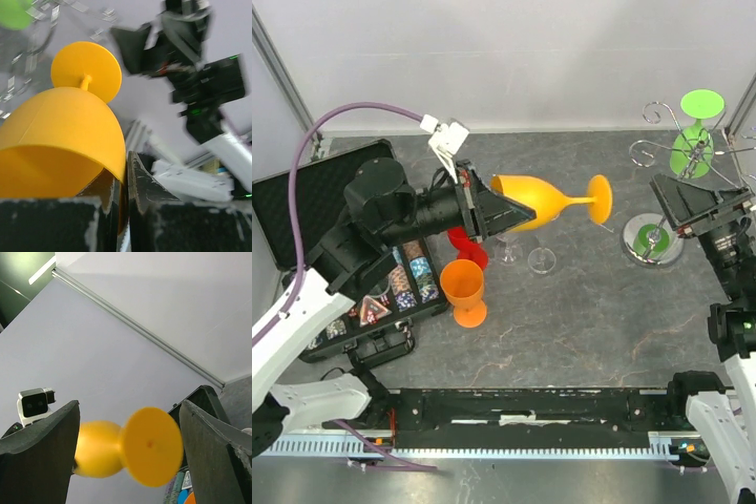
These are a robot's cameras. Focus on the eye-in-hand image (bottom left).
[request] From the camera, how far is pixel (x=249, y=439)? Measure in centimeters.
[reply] About 8.3 centimeters.
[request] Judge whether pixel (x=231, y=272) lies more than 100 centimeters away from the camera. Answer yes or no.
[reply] no
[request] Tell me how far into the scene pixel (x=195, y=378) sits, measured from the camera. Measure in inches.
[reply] That's 42.0 inches.
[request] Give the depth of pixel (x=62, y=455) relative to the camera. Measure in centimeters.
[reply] 10.9 centimeters, roughly.
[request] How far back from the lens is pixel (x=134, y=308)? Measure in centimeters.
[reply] Its depth is about 97.1 centimeters.
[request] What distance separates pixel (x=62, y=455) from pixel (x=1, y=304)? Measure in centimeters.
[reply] Just about 267.3 centimeters.
